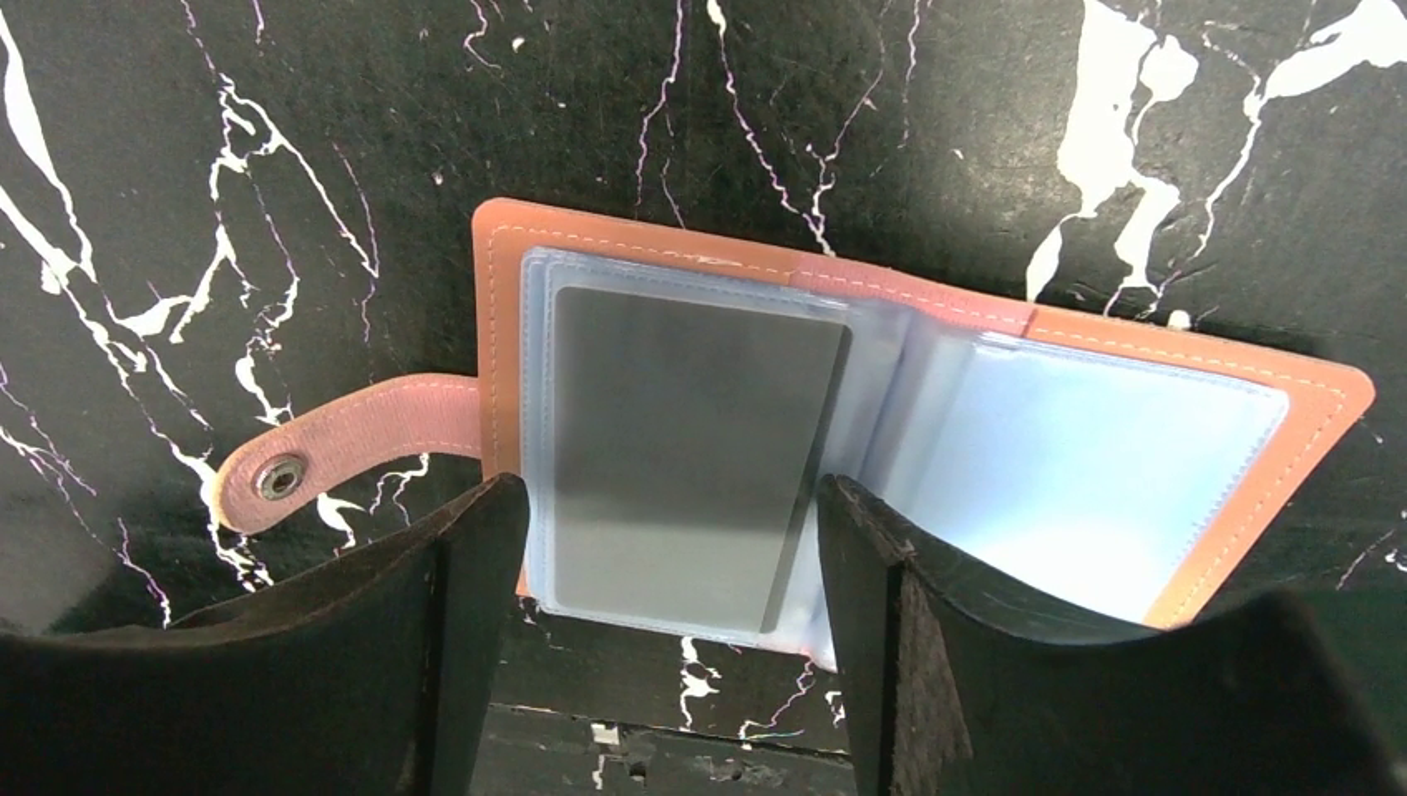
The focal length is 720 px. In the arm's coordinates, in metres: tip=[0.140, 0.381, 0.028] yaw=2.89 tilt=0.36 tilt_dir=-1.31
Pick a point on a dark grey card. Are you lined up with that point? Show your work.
Dark grey card: at (696, 385)
Going straight down, the gripper lands at: (669, 483)
Gap right in the image ≈ 0.005 m
Gap up in the image ≈ 0.024 m
Image right, in the arm's axes = (cos(yaw), sin(yaw)) = (cos(2.89), sin(2.89)) = (-0.969, 0.249)
Image up, in the arm's axes = (-sin(yaw), cos(yaw)) = (-0.249, -0.969)
Move = gap right × image right + gap up × image up = 0.005 × (-0.969, 0.249) + 0.024 × (-0.249, -0.969) = (-0.011, -0.022) m
Goal = tip + move = (0.140, 0.381) + (-0.011, -0.022) = (0.129, 0.359) m
Distance to move = √((-0.011)² + (-0.022)²) = 0.025 m
Lined up (within 0.02 m)? 0.025 ≥ 0.02, so no
